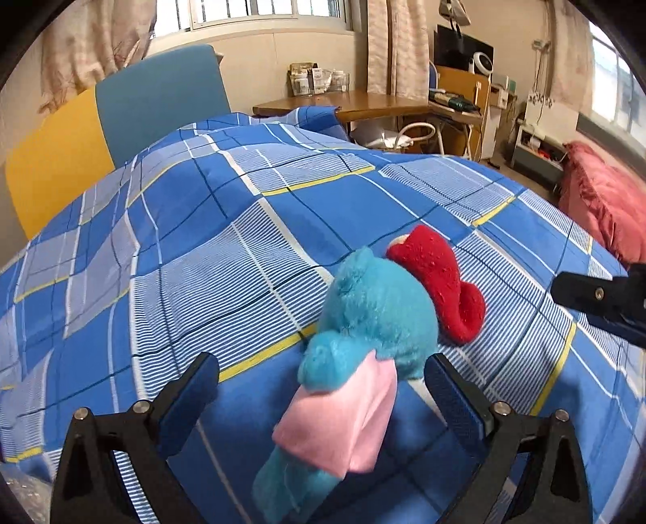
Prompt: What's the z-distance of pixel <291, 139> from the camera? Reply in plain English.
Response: Pixel <291, 139> appears at a camera distance of 44.1 cm.

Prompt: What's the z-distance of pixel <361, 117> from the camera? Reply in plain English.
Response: Pixel <361, 117> appears at a camera distance of 58.1 cm.

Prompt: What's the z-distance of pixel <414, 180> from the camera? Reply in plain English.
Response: Pixel <414, 180> appears at a camera distance of 30.1 cm.

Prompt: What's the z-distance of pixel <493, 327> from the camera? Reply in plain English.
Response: Pixel <493, 327> appears at a camera distance of 15.9 cm.

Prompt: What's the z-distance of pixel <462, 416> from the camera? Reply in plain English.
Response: Pixel <462, 416> appears at a camera distance of 6.8 cm.

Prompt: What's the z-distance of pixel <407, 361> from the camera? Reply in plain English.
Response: Pixel <407, 361> appears at a camera distance of 12.0 cm.

